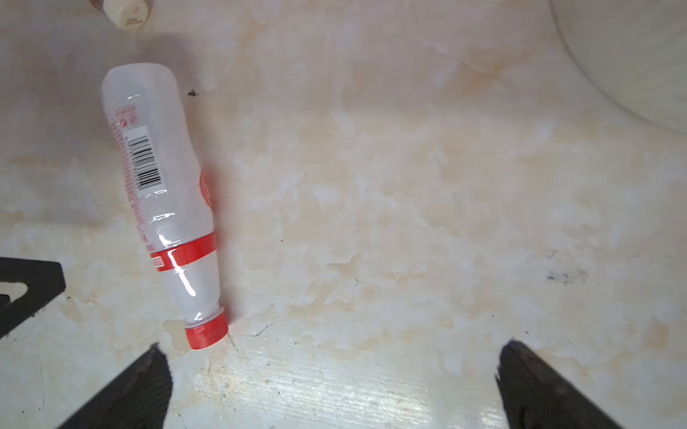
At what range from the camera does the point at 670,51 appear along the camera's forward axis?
179 millimetres

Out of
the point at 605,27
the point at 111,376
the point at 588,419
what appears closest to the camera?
the point at 588,419

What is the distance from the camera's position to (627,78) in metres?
0.22

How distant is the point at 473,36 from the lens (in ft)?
0.84

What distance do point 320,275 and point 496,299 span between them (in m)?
0.13

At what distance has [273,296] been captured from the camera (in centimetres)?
28.7

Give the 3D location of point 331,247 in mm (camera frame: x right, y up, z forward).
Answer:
(-10, -23, 279)

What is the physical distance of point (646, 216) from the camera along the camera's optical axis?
24.7cm

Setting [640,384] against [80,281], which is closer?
[640,384]

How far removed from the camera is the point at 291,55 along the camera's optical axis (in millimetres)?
277

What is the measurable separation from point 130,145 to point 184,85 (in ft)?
0.26

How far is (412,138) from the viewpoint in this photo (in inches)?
10.49

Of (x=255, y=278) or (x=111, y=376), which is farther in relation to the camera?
(x=111, y=376)

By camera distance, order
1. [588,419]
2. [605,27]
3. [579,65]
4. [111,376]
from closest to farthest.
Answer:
[588,419]
[605,27]
[579,65]
[111,376]

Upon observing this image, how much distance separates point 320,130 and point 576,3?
19.7cm

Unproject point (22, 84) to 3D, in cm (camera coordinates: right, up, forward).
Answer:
(-31.9, 12.1, 31.5)

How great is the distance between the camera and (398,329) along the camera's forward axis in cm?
27.4

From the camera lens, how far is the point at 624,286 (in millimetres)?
251

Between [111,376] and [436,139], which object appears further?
[111,376]

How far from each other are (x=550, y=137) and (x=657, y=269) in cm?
10.8

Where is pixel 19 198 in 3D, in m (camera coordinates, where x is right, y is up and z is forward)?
(-0.312, 0.015, 0.319)

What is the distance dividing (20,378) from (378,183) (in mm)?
365

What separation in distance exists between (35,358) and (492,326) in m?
0.40
